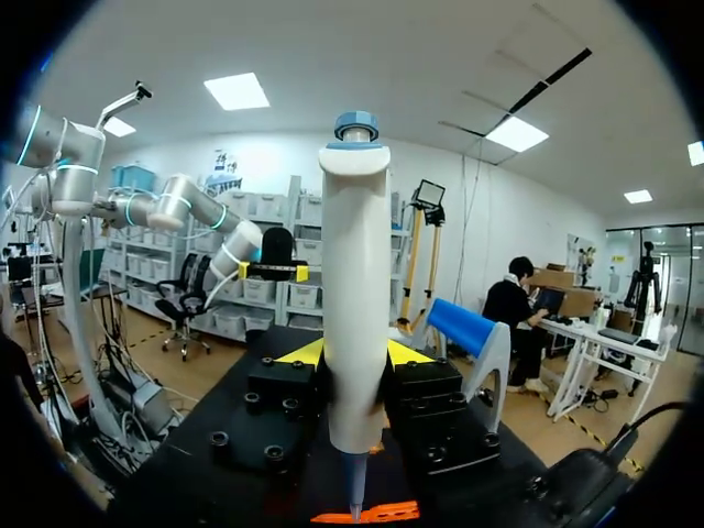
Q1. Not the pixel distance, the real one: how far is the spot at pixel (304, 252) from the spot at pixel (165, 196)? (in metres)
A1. about 1.61 m

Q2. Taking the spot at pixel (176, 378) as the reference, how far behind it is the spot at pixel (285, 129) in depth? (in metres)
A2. about 1.40 m

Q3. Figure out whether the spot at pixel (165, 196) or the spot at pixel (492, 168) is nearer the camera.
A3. the spot at pixel (165, 196)

